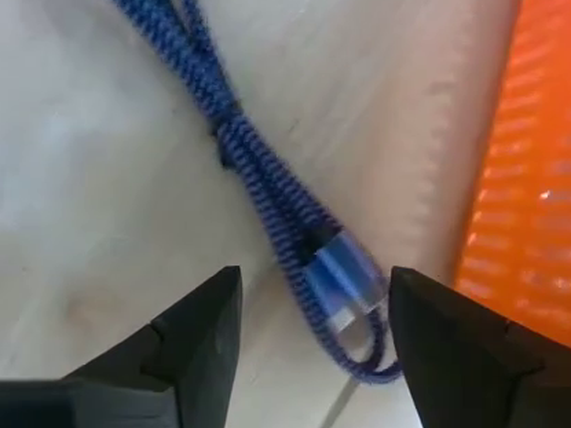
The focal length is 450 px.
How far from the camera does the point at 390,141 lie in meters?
0.132

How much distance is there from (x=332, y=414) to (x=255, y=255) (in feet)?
0.181

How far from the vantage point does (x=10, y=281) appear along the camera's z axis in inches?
4.05

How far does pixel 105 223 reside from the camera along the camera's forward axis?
109 millimetres

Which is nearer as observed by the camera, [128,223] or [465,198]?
[128,223]

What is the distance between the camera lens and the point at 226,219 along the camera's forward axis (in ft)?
0.388

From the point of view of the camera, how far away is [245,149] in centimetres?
11.3

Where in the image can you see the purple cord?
(256, 161)

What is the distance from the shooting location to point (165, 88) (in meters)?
0.111

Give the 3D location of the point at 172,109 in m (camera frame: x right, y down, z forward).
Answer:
(-0.028, -0.026, 0.112)

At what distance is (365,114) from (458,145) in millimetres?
34

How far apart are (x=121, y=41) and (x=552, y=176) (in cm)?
11.1

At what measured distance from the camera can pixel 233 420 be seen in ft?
0.405

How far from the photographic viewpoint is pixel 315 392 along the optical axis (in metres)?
0.131

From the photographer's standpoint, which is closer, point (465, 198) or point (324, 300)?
point (324, 300)

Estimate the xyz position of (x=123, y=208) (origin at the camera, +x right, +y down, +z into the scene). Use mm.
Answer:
(-40, -1, 110)

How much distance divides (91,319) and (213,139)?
0.054 m

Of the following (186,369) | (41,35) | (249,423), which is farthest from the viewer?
(249,423)
